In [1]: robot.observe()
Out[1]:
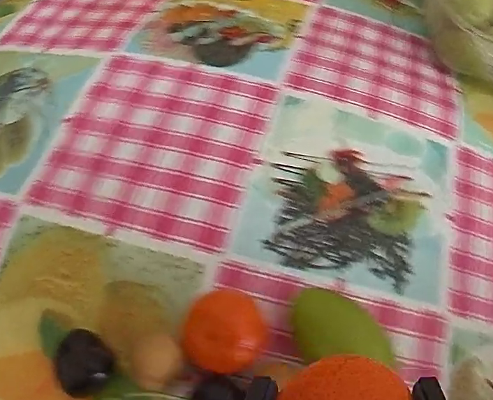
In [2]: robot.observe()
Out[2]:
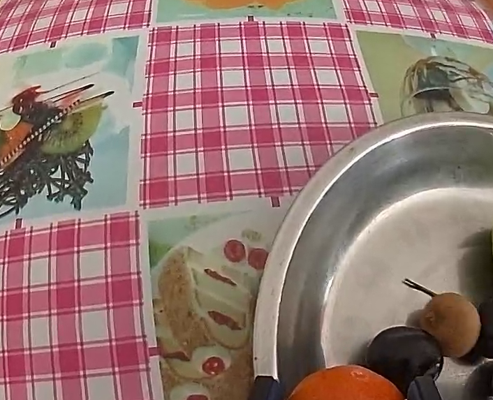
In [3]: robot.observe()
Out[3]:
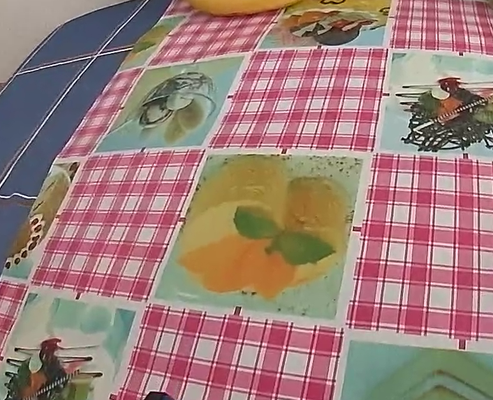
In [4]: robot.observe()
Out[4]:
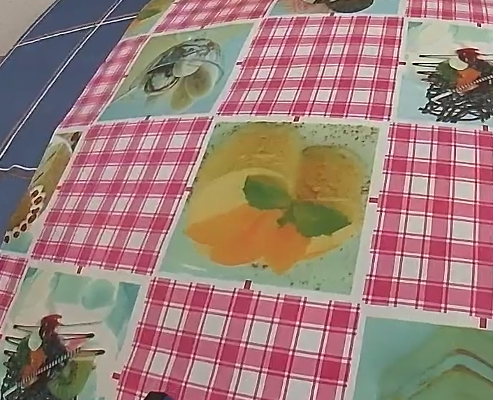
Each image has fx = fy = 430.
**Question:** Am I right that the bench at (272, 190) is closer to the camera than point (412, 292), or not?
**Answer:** No.

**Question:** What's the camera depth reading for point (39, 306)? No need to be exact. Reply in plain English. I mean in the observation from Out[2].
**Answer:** Point (39, 306) sits about 17 cm away.

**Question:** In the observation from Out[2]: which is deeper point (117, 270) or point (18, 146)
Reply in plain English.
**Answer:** Point (18, 146).

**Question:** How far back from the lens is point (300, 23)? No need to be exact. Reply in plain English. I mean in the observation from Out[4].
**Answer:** 35 cm from the camera.

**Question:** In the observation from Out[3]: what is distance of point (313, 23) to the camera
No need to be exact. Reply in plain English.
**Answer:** Close to 41 cm.

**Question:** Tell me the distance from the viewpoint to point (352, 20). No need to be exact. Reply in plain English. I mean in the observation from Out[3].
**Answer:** It's about 39 cm away.

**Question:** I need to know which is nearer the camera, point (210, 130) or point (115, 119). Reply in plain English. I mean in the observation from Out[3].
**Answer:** The closer one is point (210, 130).

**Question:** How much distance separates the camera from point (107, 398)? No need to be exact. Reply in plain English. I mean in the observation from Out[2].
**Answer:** Looks like 15 cm.

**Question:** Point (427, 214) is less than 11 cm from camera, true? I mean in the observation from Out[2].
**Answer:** No.

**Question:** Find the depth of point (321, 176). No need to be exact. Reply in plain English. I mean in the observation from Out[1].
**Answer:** 25 cm or so.

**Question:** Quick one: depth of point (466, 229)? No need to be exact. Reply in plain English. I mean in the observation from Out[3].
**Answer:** The camera is 22 cm from point (466, 229).

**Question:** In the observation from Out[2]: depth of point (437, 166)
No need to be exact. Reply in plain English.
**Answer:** Around 20 cm.

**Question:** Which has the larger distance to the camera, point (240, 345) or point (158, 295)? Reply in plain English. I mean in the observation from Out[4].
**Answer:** Point (158, 295) is further.

